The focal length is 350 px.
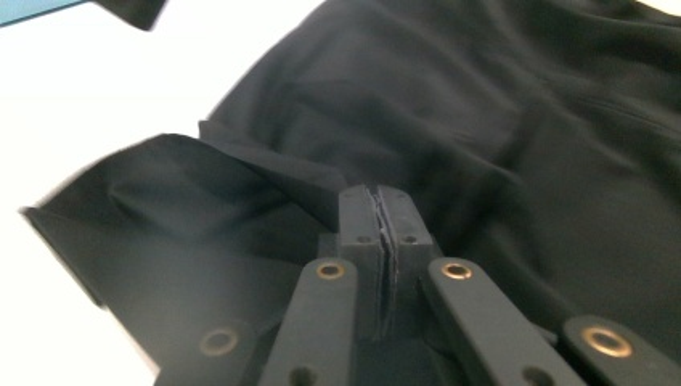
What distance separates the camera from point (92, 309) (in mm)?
143

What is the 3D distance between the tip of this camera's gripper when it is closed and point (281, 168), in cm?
6.5

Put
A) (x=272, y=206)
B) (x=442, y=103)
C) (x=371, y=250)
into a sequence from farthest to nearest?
(x=442, y=103), (x=272, y=206), (x=371, y=250)

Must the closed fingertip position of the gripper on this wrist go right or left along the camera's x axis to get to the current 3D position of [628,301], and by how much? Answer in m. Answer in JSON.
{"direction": "right", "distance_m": 0.101}

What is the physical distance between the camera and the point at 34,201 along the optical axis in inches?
6.90

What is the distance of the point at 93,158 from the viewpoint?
0.626ft

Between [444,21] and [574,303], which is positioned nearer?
[574,303]

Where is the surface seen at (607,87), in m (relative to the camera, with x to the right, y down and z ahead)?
(0.165, -0.064, 0.213)

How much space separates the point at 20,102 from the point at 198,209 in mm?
157

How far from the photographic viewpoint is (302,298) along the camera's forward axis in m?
0.063

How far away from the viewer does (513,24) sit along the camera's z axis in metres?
0.249

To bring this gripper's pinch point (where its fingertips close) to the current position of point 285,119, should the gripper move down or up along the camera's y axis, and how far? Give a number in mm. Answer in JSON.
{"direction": "up", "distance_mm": 48}

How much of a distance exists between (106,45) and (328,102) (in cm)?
17.6

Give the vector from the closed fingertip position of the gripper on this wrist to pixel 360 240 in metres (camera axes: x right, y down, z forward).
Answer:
(-0.004, 0.004, -0.032)

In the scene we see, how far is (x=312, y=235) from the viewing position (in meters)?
0.149

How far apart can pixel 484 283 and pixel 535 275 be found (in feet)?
0.280

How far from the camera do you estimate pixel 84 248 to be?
15.3 centimetres

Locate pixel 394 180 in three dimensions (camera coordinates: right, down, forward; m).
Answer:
(0.027, -0.006, 0.172)

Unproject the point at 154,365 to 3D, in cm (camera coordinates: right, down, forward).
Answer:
(-6.4, 6.0, 11.9)

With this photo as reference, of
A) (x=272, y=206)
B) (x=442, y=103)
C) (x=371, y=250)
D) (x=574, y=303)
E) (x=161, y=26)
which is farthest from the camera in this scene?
(x=161, y=26)

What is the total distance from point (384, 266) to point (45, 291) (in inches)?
6.15

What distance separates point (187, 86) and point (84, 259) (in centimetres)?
12.4

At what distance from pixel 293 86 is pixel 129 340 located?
157 mm

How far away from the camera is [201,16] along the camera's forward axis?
0.270 meters

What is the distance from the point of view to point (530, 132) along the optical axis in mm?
194

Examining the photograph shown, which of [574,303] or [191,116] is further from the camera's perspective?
[191,116]

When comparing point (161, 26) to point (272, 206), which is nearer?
point (272, 206)
